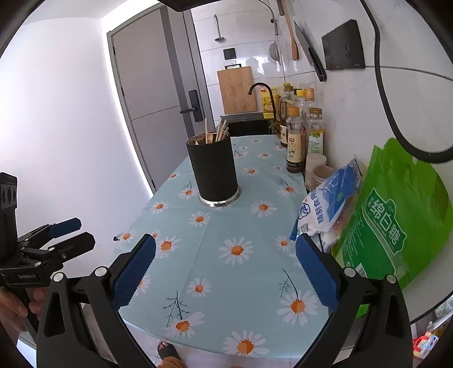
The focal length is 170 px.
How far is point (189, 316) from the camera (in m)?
0.217
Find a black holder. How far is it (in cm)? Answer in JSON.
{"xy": [213, 161], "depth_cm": 38.8}
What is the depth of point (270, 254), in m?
0.298
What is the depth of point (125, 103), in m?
1.396
